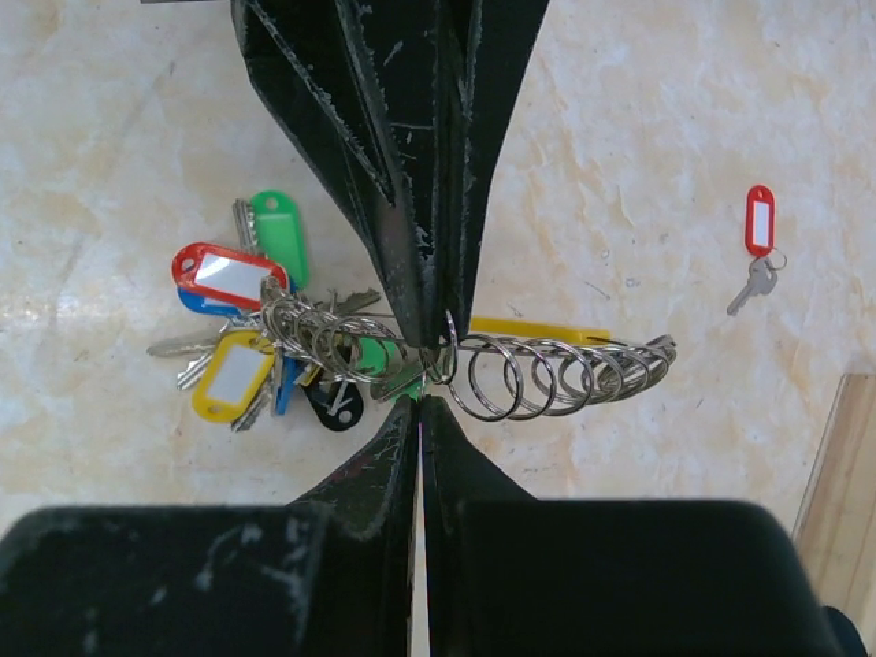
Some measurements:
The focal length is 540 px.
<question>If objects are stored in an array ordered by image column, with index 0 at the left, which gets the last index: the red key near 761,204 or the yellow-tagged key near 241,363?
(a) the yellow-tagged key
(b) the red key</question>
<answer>b</answer>
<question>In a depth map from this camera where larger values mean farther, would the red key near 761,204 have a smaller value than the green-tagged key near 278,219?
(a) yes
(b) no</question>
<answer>b</answer>
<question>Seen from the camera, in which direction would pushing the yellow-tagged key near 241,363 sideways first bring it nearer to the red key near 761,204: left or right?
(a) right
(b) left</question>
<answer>a</answer>
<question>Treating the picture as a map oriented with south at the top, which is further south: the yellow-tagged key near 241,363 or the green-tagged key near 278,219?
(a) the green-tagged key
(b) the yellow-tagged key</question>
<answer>a</answer>
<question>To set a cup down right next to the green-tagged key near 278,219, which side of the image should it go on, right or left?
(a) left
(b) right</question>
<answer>a</answer>
